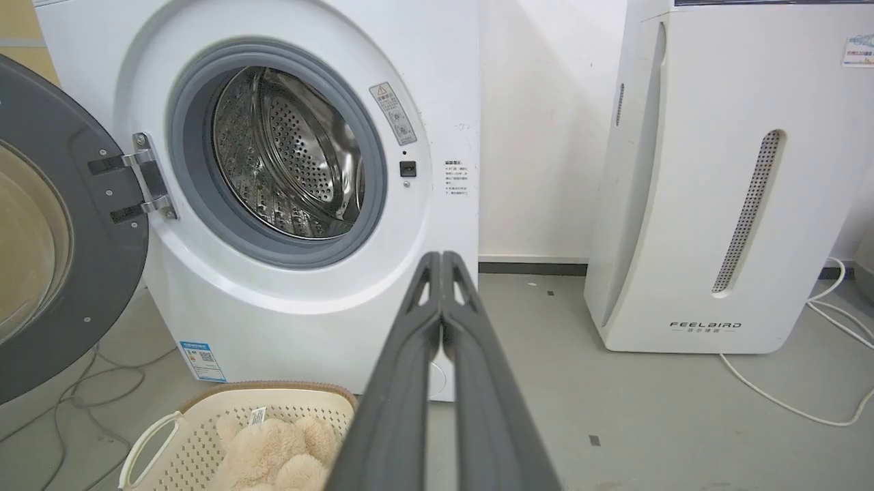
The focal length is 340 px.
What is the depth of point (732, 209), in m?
0.554
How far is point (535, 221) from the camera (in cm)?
98.1
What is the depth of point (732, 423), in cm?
58.9
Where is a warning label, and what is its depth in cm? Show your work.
Pixel: (384, 94)
Opposite edges: (378, 84), (410, 142)
Apparent span = sqrt((410 - 378)^2 + (142 - 84)^2) = 66 px
Actual span: about 8.0 cm
Distance = focal length * actual span / apparent span = 340 * 8.0 / 66 = 41.2 cm
